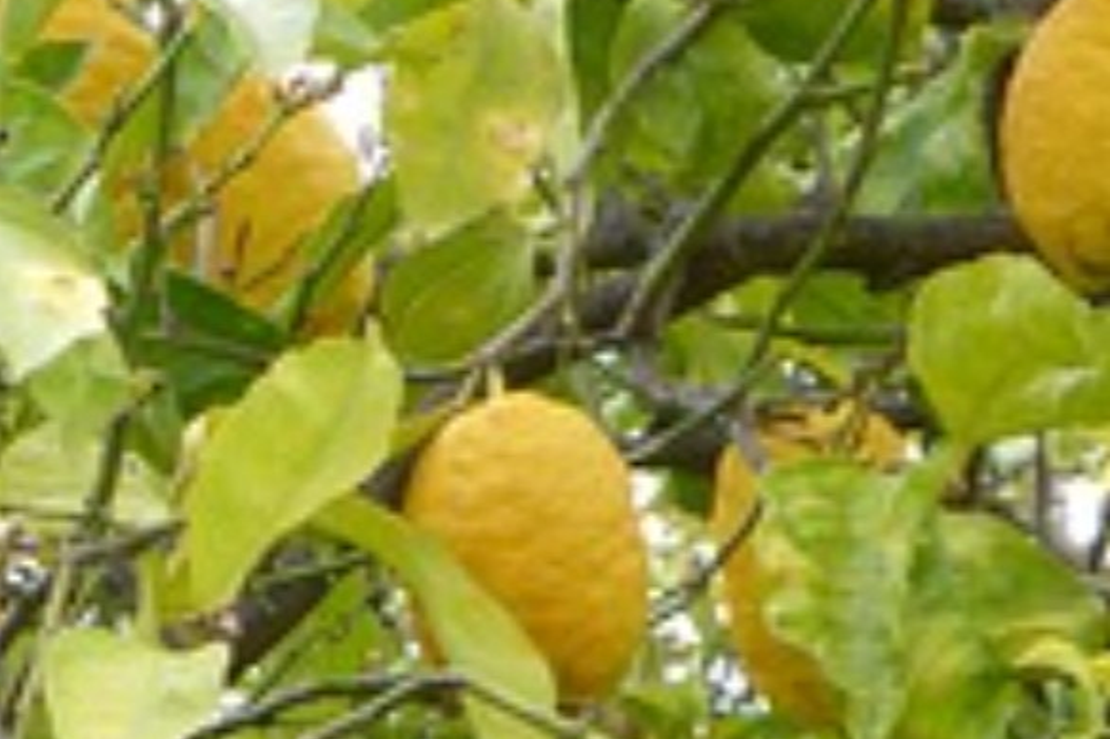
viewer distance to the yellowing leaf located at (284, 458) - 5.5 feet.
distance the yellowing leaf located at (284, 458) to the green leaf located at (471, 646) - 0.4 feet.
